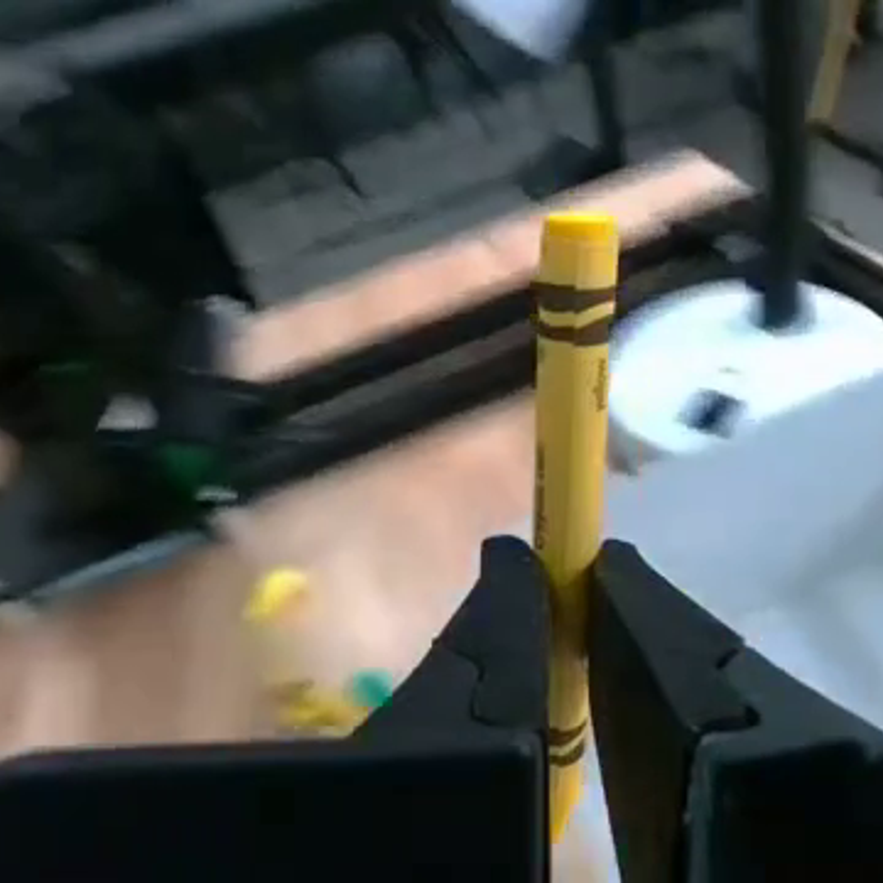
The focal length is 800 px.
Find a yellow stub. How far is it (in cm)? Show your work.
Location: (280, 592)
Edges: (246, 619), (302, 572)
Apparent size = √((302 − 246)² + (619 − 572)²) = 73 px
True size ≈ 2.9 cm
Distance from the camera = focal length × true size ÷ apparent size = 800 × 2.9 ÷ 73 = 31.8 cm
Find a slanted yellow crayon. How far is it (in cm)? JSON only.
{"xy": [580, 253], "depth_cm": 8.4}
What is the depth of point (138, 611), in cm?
34.6
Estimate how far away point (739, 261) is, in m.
0.413
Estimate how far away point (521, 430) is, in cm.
37.9
